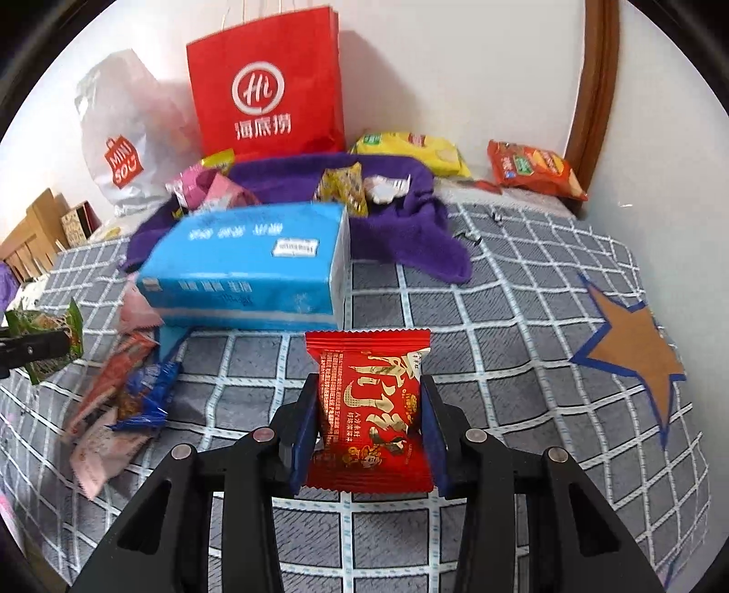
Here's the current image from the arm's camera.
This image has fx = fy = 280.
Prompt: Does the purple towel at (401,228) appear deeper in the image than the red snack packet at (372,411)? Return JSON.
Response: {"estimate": true}

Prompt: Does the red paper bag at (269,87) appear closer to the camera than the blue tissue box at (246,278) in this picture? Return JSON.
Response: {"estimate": false}

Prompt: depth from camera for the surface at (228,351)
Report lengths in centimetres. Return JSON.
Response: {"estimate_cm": 17.7}

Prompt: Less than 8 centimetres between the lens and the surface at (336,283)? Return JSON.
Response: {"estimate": false}

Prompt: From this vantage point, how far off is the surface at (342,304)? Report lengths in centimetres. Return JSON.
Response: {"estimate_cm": 18.8}

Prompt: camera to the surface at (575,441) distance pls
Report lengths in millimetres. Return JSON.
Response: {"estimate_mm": 124}

